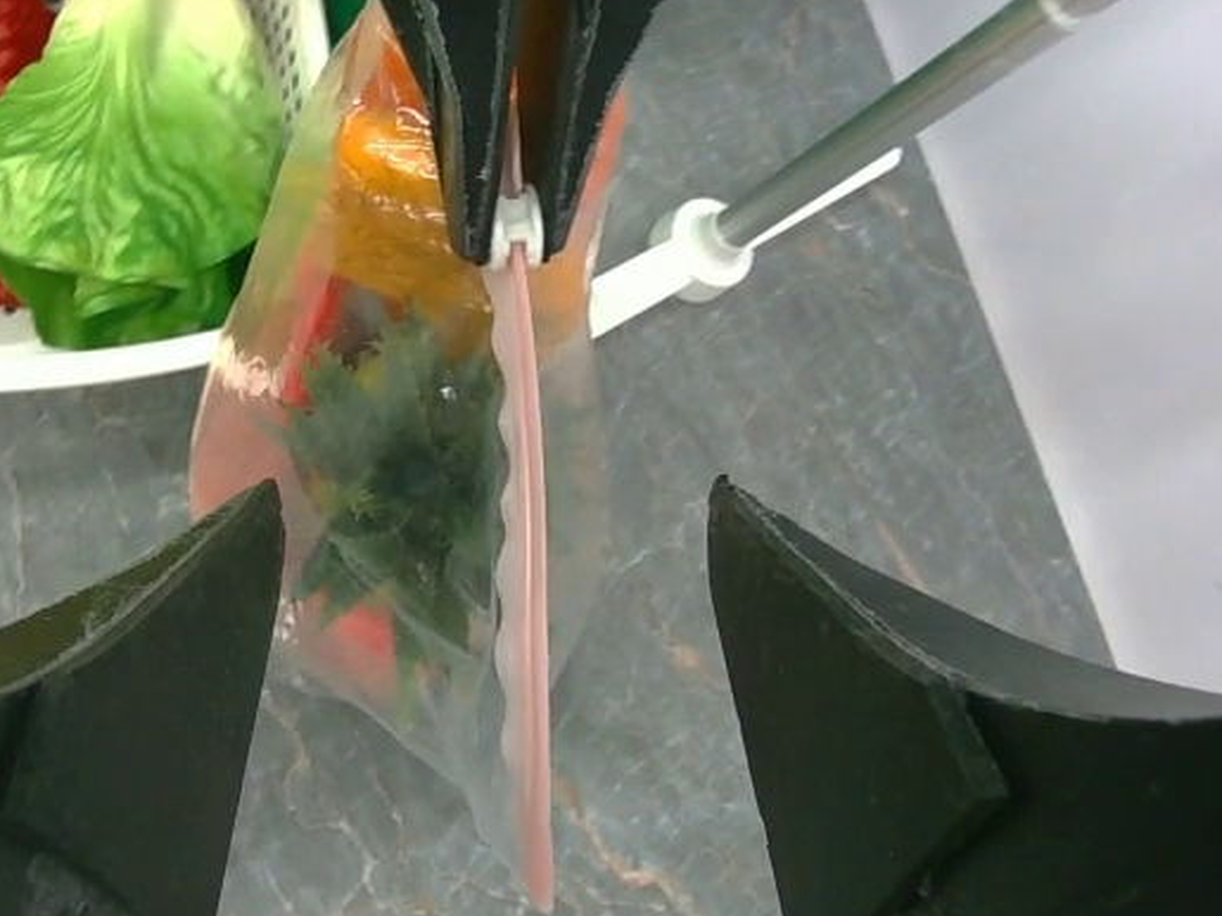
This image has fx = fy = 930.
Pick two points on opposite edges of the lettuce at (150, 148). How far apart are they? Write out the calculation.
Real size ≈ 14.6 cm
Edge pixels: (21, 297), (255, 29)
Size in pixels = √((255 − 21)² + (297 − 29)²) = 356 px
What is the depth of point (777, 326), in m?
0.59
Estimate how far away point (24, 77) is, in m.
0.36
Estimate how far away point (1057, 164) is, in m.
0.62
